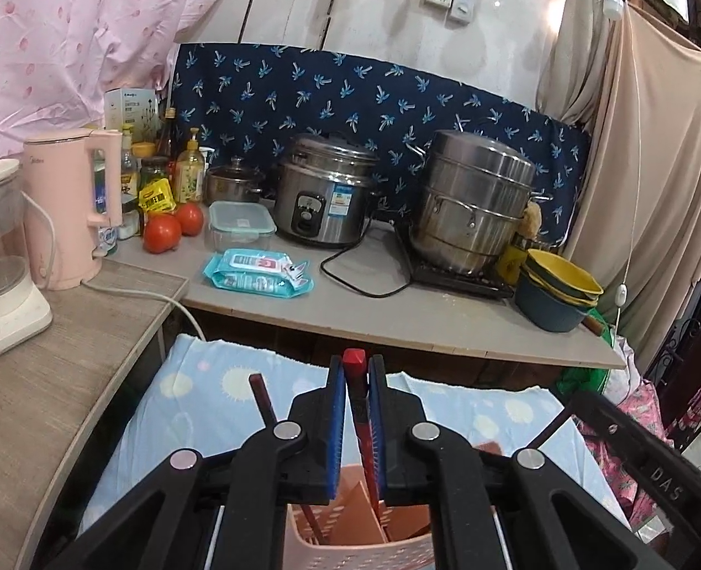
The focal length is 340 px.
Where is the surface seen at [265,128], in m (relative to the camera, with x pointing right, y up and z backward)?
(-0.268, 0.490, -0.966)

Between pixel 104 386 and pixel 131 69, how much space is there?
0.857m

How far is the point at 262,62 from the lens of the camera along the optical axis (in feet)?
2.773

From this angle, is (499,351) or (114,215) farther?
(499,351)

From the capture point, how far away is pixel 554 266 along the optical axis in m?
0.818

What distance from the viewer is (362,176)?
2.606ft

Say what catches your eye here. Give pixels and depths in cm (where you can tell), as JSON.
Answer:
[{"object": "stacked steamer pot", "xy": [474, 205], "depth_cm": 69.9}, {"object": "red-tipped chopstick", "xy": [356, 360]}, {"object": "pink perforated plastic basket", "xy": [356, 553], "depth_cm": 16.3}, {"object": "rice cooker", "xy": [325, 194], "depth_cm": 76.1}, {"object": "table", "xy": [356, 304], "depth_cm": 64.7}, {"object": "kettle", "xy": [68, 210], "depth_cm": 36.9}]

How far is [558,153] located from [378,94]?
0.633 metres

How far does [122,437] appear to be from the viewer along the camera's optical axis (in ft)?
0.981

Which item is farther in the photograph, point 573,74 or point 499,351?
point 573,74

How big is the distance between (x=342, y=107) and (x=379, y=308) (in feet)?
2.096

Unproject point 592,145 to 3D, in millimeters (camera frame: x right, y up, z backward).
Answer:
(836, 478, -881)

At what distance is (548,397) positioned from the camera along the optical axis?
1.833ft

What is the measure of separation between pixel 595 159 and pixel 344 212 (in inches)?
34.64

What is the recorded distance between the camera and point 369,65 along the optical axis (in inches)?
33.66

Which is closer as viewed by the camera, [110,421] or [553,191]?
[110,421]

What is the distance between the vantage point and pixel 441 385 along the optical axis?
537 millimetres

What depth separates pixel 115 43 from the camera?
1.723 ft
